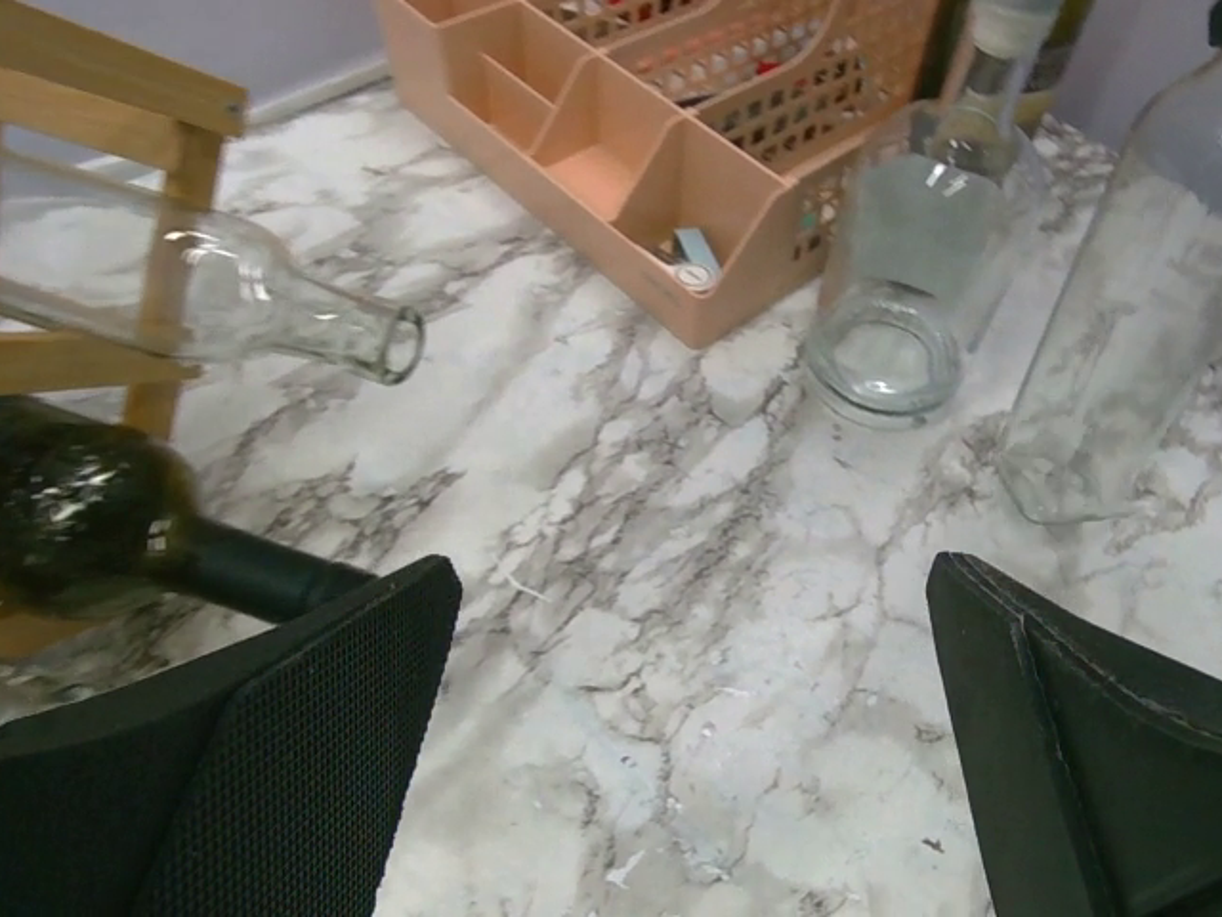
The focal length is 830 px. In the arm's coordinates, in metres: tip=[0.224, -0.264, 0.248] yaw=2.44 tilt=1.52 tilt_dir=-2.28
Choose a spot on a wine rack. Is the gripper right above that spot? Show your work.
Wine rack: at (18, 67)
Spot straight below the gripper: (655, 861)
Gap right in the picture ≈ -0.208 m
Gap up in the picture ≈ 0.175 m
Picture right, in the arm's axes = (cos(yaw), sin(yaw)) = (cos(2.44), sin(2.44)) = (-0.764, 0.645)
Picture up, in the arm's axes = (-sin(yaw), cos(yaw)) = (-0.645, -0.764)
Move = gap right · picture right + gap up · picture up = -0.208 · (-0.764, 0.645) + 0.175 · (-0.645, -0.764) = (0.046, -0.268) m
Goal = tip + move = (0.224, -0.264) + (0.046, -0.268) = (0.270, -0.532) m
Distance to move = √(0.046² + (-0.268)²) = 0.272 m
Lined up (within 0.02 m)? 0.272 ≥ 0.02, so no
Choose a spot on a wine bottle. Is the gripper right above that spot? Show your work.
Wine bottle: at (58, 516)
Spot straight below the gripper: (655, 861)
Gap right in the picture ≈ -0.212 m
Gap up in the picture ≈ 0.084 m
Picture right, in the arm's axes = (cos(yaw), sin(yaw)) = (cos(2.44), sin(2.44)) = (-0.764, 0.645)
Picture up, in the arm's axes = (-sin(yaw), cos(yaw)) = (-0.645, -0.764)
Move = gap right · picture right + gap up · picture up = -0.212 · (-0.764, 0.645) + 0.084 · (-0.645, -0.764) = (0.108, -0.201) m
Goal = tip + move = (0.224, -0.264) + (0.108, -0.201) = (0.332, -0.465) m
Distance to move = √(0.108² + (-0.201)²) = 0.228 m
Lined up (within 0.02 m)? 0.228 ≥ 0.02, so no
